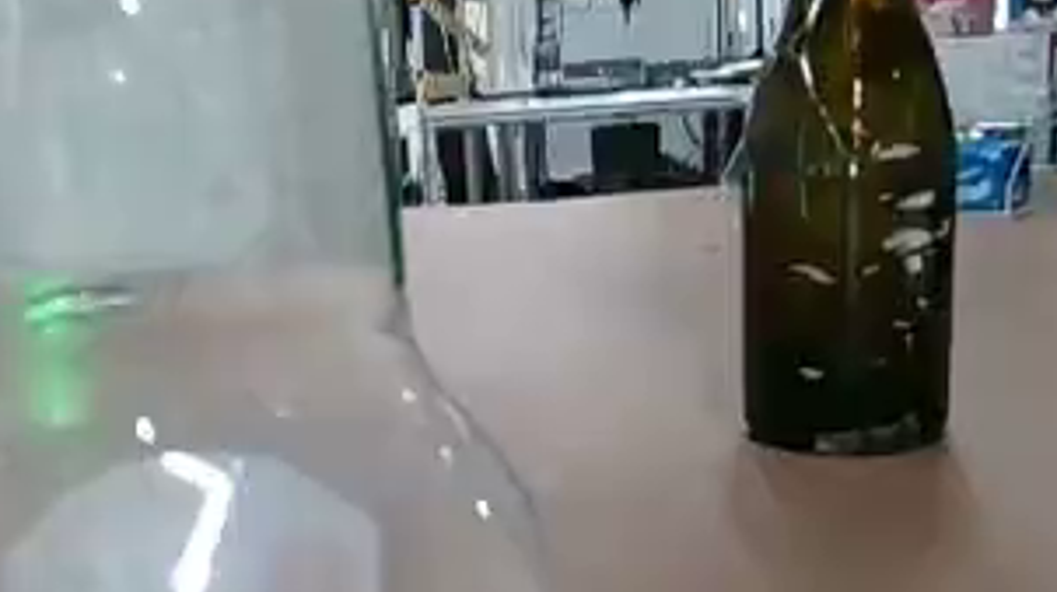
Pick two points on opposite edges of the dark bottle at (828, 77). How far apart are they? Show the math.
True size: about 6.8 cm
Edge pixels: (764, 77), (939, 77)
Size in pixels = 939 - 764 = 175 px
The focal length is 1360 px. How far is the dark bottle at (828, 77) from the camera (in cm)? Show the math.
Distance = focal length * true size / size in pixels = 1360 * 6.8 / 175 = 52.8 cm
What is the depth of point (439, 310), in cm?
99.0
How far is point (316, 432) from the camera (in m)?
0.109
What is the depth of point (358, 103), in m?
0.112
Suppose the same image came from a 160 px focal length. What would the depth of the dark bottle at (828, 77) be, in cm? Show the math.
Distance = focal length * true size / size in pixels = 160 * 6.8 / 175 = 6.2 cm
